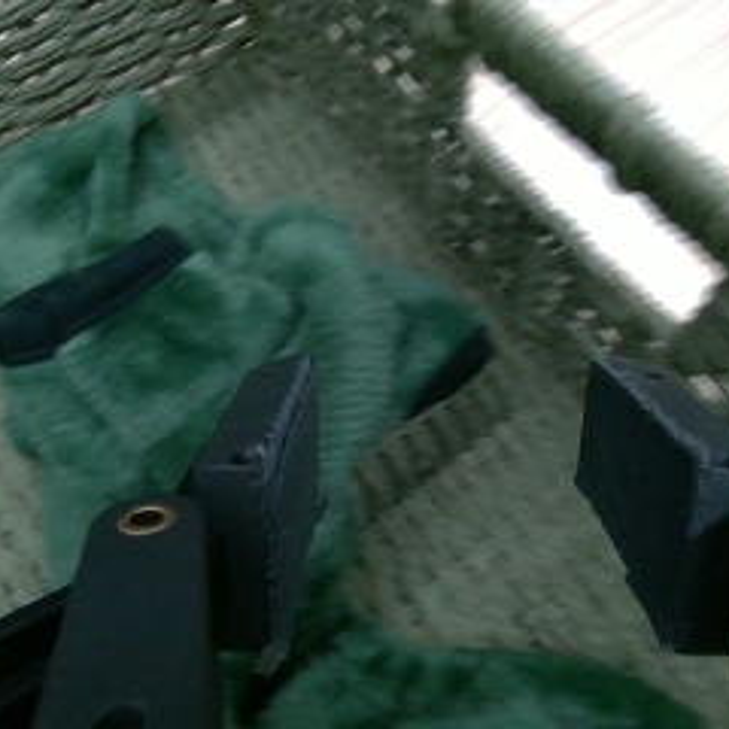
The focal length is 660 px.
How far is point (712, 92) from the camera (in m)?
0.281
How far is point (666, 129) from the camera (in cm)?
12.4
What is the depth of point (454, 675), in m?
0.170
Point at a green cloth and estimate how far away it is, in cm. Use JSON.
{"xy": [208, 335], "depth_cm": 16.5}
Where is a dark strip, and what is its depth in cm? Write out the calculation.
Location: (86, 293)
Endpoints: (77, 272), (102, 321)
Apparent span = sqrt((102 - 77)^2 + (321 - 272)^2) = 55 px
Real span ≈ 1.3 cm
Depth = focal length * real span / apparent span = 660 * 1.3 / 55 = 15.6 cm
